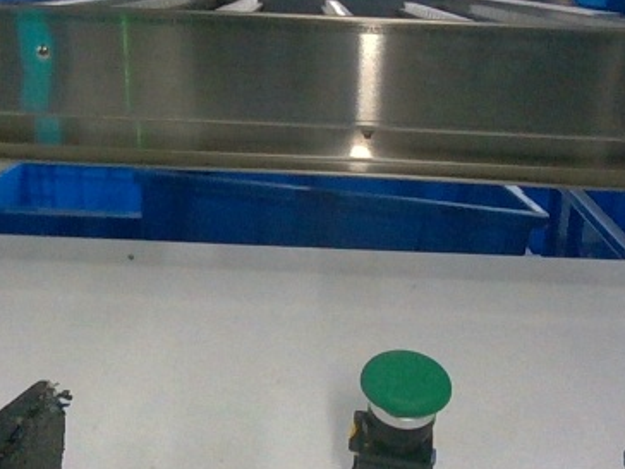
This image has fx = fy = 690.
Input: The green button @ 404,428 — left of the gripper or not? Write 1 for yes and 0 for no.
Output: 0
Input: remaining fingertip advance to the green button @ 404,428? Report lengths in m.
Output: 0.143 m
